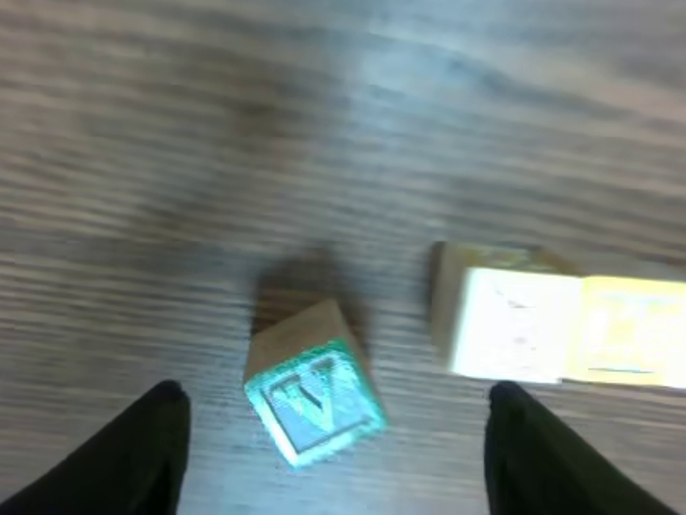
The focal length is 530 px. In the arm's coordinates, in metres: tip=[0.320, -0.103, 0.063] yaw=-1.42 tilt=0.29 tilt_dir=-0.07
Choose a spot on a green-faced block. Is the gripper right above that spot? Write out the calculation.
Green-faced block: at (315, 390)
Where the gripper would land: (315, 326)
Offset right in the picture ~ 0.000 m
Offset up in the picture ~ -0.013 m
Picture right, in the arm's axes = (cos(yaw), sin(yaw)) = (cos(-1.42), sin(-1.42)) = (0.150, -0.989)
Picture up, in the arm's axes = (-sin(yaw), cos(yaw)) = (0.989, 0.150)
Move = offset right * picture right + offset up * picture up = 0.000 * (0.150, -0.989) + (-0.013) * (0.989, 0.150) = (-0.013, -0.002) m
Target = tip + move = (0.320, -0.103) + (-0.013, -0.002) = (0.307, -0.105) m
Length of the move = sqrt((-0.013)**2 + (-0.002)**2) = 0.013 m
Lined up (within 0.02 m)? 0.013 < 0.02, so yes
